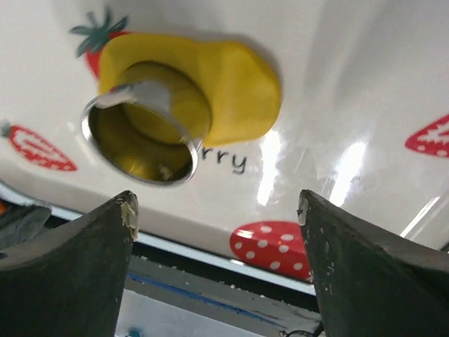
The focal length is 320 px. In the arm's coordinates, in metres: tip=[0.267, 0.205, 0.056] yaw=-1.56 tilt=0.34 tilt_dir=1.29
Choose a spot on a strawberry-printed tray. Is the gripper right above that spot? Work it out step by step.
Strawberry-printed tray: pixel (399, 54)
Where the gripper would land: (242, 140)
Error right in the image ≈ 0.060 m
Error up in the image ≈ 0.058 m
Image right, in the arm's axes = (cos(yaw), sin(yaw)) = (cos(-1.56), sin(-1.56)) = (0.011, -1.000)
Image up, in the arm's axes = (-sin(yaw), cos(yaw)) = (1.000, 0.011)
Move = error right × image right + error up × image up = 0.060 × (0.011, -1.000) + 0.058 × (1.000, 0.011) = (0.059, -0.059) m
Target = tip + move = (0.267, 0.205) + (0.059, -0.059) = (0.326, 0.146) m
Distance to move = √(0.059² + (-0.059)²) = 0.083 m
Lined up (within 0.02 m)? 0.083 ≥ 0.02, so no
